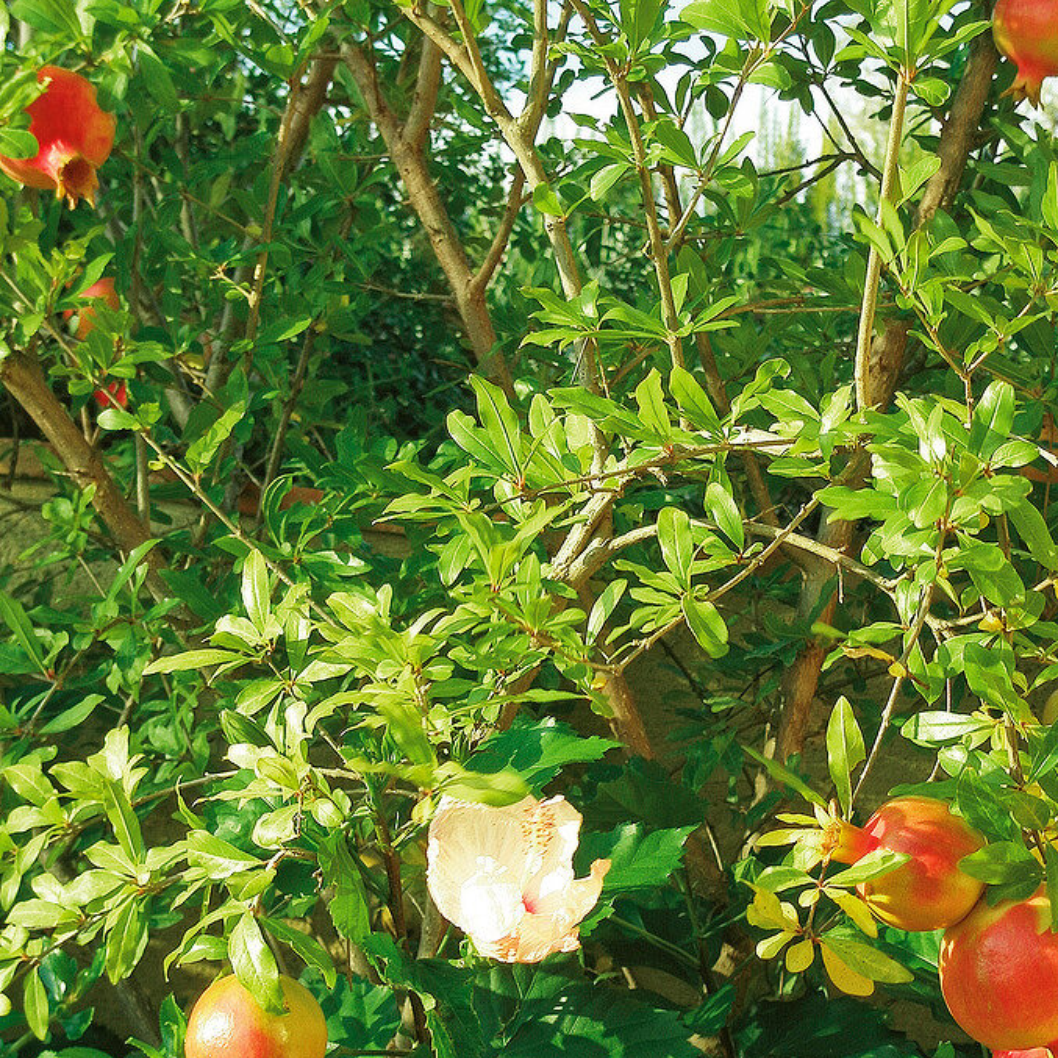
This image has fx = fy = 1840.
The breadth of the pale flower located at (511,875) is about 8.0 cm.
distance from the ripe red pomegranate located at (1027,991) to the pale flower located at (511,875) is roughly 21.8 cm
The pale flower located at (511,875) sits 78.3 cm from the camera.
